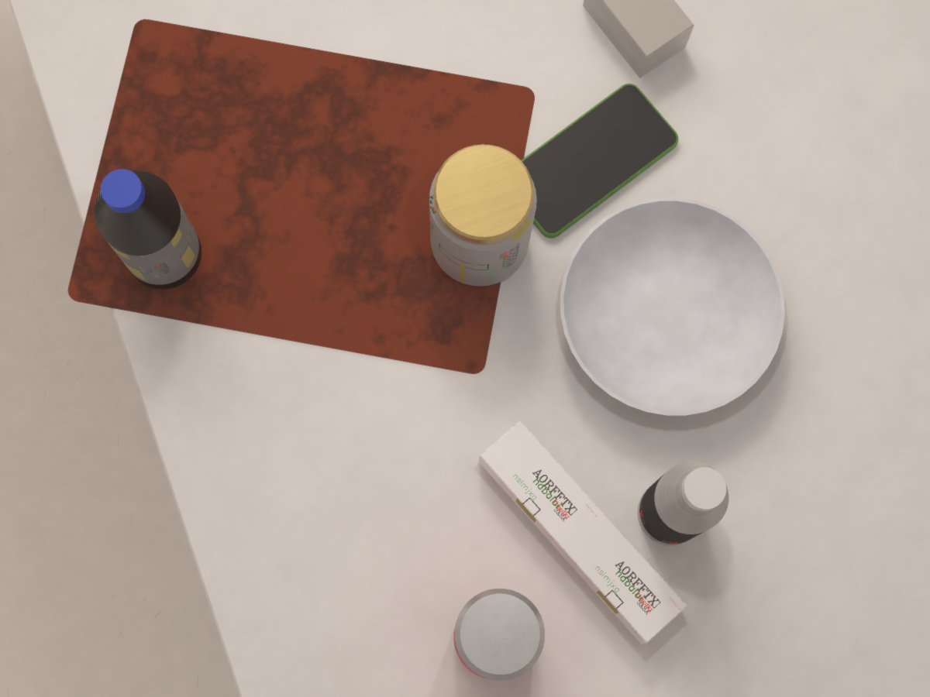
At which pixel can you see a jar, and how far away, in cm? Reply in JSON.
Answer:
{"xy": [481, 214], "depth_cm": 112.1}

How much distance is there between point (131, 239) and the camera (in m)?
1.12

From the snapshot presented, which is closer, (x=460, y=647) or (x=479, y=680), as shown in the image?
(x=460, y=647)

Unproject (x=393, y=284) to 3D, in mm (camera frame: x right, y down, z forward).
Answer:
(-61, -54, 1246)

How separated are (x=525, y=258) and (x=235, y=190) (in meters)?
0.26

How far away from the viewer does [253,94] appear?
1.28 metres

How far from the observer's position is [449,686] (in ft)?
3.86

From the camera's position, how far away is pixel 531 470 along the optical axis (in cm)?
117.8

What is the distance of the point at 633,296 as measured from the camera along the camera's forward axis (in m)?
1.24

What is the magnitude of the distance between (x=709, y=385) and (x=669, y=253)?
0.394 ft

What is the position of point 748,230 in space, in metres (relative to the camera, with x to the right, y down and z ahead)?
(0.235, -0.098, 1.215)

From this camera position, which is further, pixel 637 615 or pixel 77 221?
pixel 77 221

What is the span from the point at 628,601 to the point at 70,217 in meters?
1.18

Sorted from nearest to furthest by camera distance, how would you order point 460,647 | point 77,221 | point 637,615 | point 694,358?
point 460,647, point 637,615, point 694,358, point 77,221

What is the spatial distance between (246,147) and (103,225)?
191mm

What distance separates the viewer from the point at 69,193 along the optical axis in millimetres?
2045

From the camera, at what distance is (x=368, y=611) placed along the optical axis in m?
1.19

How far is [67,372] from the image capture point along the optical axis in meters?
1.99
